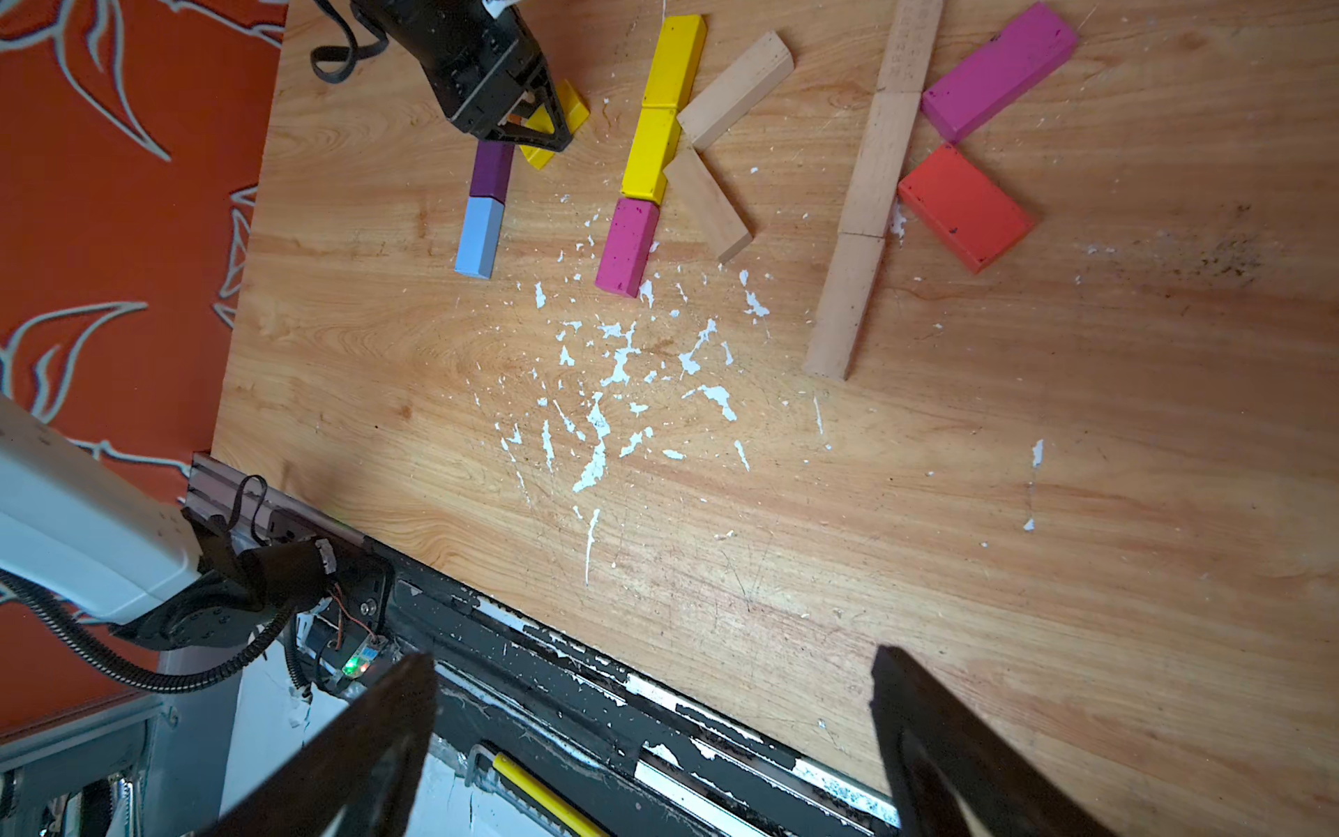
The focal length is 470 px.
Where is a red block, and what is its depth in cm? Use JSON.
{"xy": [978, 222], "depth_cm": 23.9}
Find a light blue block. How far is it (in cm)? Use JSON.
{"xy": [481, 228], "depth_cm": 39.3}
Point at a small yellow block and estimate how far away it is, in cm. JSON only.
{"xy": [685, 30], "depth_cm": 32.4}
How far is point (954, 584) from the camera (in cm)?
24.4
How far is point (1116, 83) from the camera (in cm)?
23.1
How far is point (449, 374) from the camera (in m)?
0.416
